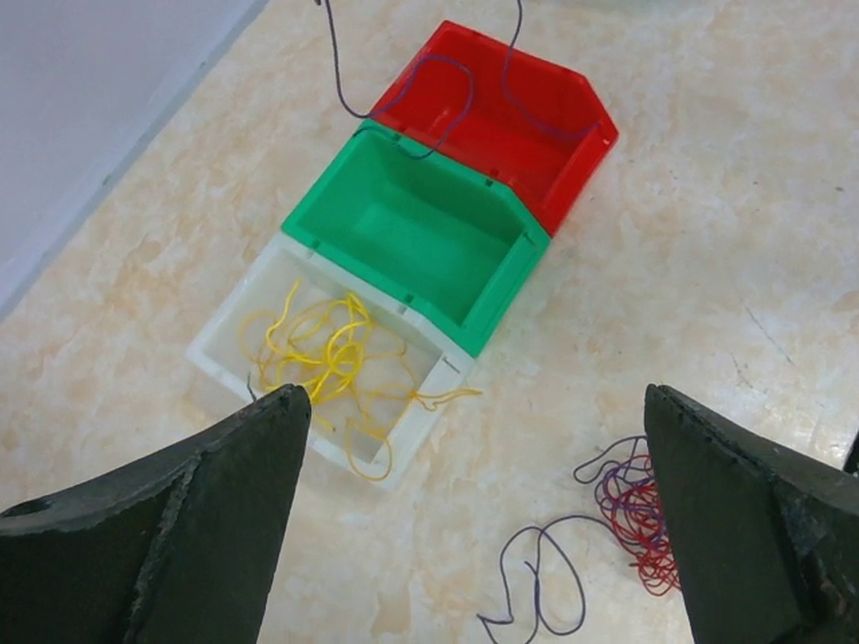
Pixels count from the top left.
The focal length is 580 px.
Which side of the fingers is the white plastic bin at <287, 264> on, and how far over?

Roughly 15.0 centimetres left for the white plastic bin at <287, 264>.

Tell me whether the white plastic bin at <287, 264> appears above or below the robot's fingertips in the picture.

In the picture, the white plastic bin at <287, 264> is above the robot's fingertips.

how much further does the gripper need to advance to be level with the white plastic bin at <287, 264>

The white plastic bin at <287, 264> is 25.5 centimetres ahead.

